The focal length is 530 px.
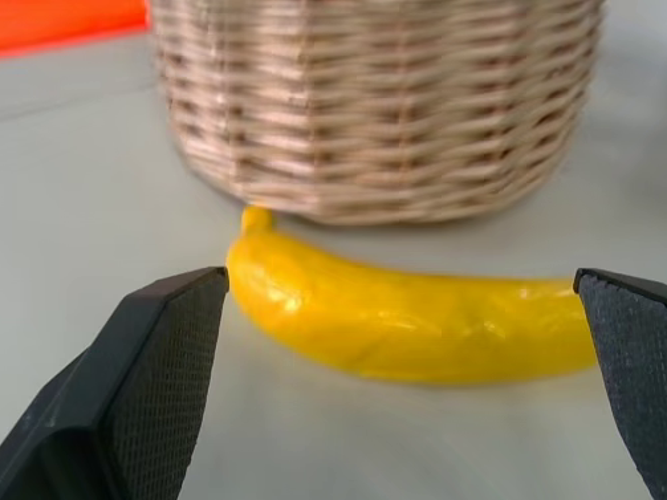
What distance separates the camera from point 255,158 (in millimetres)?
201

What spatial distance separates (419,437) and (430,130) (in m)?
0.10

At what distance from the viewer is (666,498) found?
0.239 ft

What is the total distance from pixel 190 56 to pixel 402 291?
0.12 meters

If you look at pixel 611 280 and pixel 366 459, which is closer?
pixel 611 280

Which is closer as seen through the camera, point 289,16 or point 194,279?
point 194,279

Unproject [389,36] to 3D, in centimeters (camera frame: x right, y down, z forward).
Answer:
(1.7, -6.6, 16.2)

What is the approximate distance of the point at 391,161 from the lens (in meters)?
0.19

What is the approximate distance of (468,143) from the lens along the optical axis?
0.619 feet

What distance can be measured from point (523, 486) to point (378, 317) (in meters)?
0.06

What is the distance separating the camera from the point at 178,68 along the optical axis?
8.01 inches

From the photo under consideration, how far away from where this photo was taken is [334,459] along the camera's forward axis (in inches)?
5.60

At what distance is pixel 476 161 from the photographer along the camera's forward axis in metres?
0.20

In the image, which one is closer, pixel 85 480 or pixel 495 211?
pixel 85 480

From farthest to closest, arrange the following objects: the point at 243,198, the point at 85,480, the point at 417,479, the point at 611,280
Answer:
the point at 243,198
the point at 417,479
the point at 611,280
the point at 85,480

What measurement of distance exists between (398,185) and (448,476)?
10.2 cm

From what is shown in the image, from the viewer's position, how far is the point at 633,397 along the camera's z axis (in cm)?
8.3

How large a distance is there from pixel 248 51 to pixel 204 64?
2.3 cm

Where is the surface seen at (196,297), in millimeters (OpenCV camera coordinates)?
(-23, 8, 89)

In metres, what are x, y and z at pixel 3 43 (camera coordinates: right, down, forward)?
(-0.214, -0.134, 0.345)

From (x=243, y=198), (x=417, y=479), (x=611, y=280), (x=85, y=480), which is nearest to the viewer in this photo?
(x=85, y=480)

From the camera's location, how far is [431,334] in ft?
0.50

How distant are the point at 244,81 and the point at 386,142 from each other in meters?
0.05
